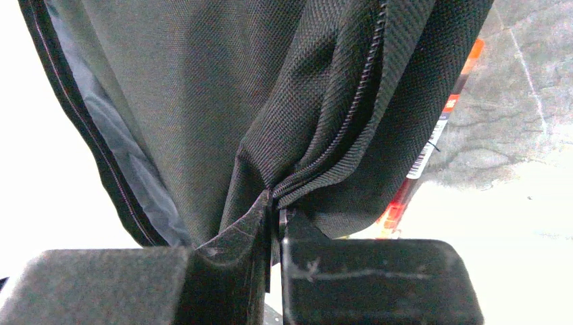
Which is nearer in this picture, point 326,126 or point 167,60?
point 326,126

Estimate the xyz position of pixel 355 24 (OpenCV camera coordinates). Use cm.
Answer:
(1.9, -4.0, 8.5)

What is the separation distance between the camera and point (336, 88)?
0.312 feet

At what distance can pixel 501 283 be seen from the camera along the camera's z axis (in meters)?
0.126

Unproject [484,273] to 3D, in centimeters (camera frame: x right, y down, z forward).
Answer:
(8.6, 5.1, 13.0)

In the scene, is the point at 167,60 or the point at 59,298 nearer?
the point at 59,298

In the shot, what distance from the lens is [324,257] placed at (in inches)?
1.27

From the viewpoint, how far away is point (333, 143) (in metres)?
0.105

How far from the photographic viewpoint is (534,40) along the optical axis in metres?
0.089

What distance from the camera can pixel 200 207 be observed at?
0.200 m

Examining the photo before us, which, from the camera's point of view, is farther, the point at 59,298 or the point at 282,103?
the point at 282,103

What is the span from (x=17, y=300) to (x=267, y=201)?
0.093 meters

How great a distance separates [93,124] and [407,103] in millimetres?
265

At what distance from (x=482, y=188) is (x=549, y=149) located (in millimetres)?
27

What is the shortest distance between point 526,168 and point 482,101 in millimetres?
28

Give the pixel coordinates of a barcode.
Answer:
(429,146)

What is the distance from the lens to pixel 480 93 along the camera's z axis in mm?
105

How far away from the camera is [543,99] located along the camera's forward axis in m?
0.093
